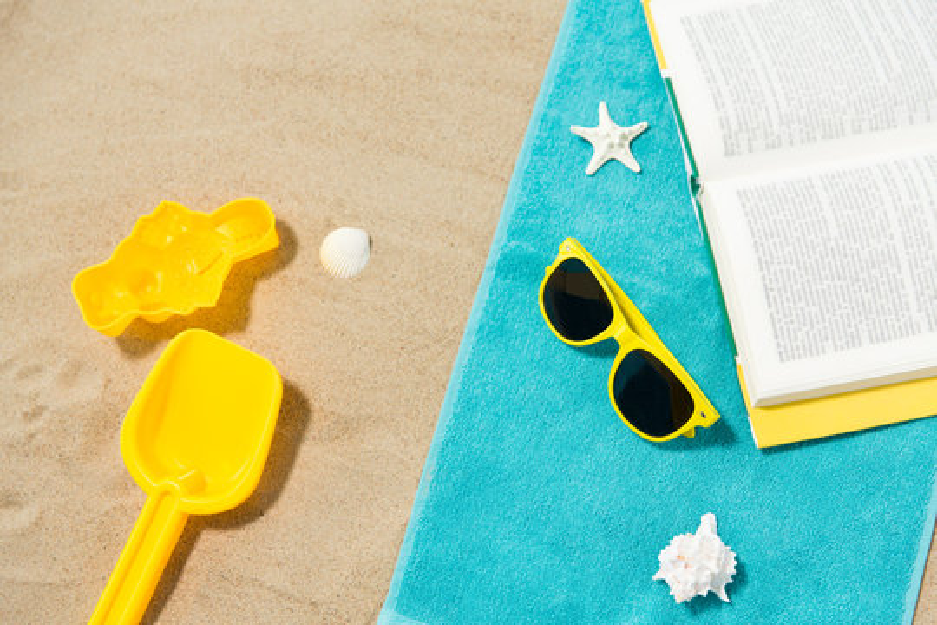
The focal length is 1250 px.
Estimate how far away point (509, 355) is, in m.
0.80
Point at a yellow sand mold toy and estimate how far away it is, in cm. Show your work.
Pixel: (172, 263)
Edge pixels: (82, 309), (271, 212)
Size in the image = √((271 - 82)² + (309 - 212)²) = 212 px
True size ≈ 14.0 cm
Distance from the camera = focal length · true size / size in the image = 1250 · 14.0 / 212 = 82.5 cm
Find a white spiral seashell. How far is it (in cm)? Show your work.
Pixel: (698, 563)
Edge pixels: (674, 599), (715, 523)
Size in the image = √((715 - 674)² + (599 - 523)²) = 86 px
True size ≈ 5.2 cm
Distance from the camera = focal length · true size / size in the image = 1250 · 5.2 / 86 = 75.6 cm
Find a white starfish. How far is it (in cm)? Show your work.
Pixel: (609, 141)
Edge pixels: (570, 127), (639, 165)
Size in the image = √((639 - 570)² + (165 - 127)²) = 79 px
True size ≈ 5.2 cm
Distance from the camera = focal length · true size / size in the image = 1250 · 5.2 / 79 = 82.3 cm
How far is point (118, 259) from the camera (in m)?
0.81
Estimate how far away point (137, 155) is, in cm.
85.8
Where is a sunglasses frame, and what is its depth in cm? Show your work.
Pixel: (630, 341)
Edge pixels: (559, 249), (696, 426)
Size in the image = √((696 - 559)² + (426 - 249)²) = 224 px
True size ≈ 13.8 cm
Distance from the camera = focal length · true size / size in the image = 1250 · 13.8 / 224 = 77.0 cm
